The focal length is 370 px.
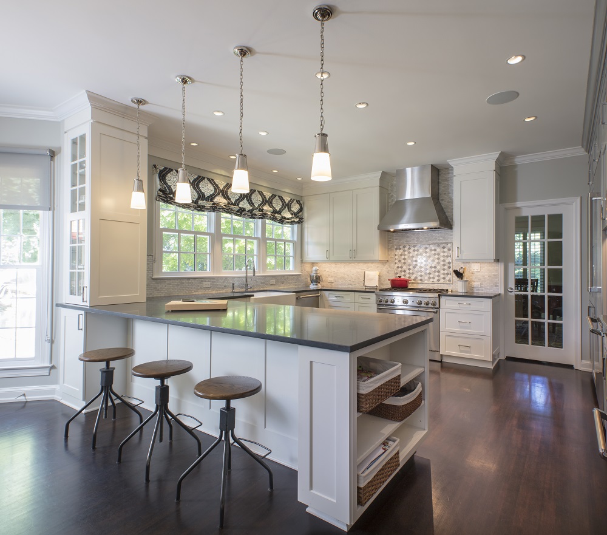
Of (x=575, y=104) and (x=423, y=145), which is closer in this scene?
(x=575, y=104)

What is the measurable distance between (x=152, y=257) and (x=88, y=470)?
2.52 meters

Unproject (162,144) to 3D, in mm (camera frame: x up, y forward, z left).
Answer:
(1442, 4316, 1652)

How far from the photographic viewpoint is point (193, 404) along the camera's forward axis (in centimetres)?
279

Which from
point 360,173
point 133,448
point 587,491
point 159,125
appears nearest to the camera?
point 587,491

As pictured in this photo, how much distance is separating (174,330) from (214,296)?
140 cm

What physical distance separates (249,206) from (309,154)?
126cm

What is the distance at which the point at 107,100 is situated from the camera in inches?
128

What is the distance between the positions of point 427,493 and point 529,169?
14.4 ft

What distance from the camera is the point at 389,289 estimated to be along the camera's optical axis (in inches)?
217

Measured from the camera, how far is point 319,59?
2619mm

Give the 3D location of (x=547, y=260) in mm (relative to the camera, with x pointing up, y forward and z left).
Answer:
(93, 4699, -3113)

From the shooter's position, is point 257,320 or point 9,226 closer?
point 257,320

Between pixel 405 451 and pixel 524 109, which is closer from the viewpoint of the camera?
pixel 405 451

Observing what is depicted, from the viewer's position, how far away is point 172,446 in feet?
8.22

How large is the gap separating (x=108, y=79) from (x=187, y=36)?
3.20 feet

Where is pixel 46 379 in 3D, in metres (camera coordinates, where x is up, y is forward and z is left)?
(-1.07, 3.50, 2.44)

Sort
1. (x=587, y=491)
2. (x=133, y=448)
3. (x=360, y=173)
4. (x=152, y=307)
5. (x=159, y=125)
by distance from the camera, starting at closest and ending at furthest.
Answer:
(x=587, y=491)
(x=133, y=448)
(x=152, y=307)
(x=159, y=125)
(x=360, y=173)

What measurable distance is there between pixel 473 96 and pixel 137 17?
262 centimetres

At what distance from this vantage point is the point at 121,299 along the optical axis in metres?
3.44

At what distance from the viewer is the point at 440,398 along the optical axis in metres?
3.46

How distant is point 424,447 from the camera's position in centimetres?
251

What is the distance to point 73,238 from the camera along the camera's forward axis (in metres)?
3.42
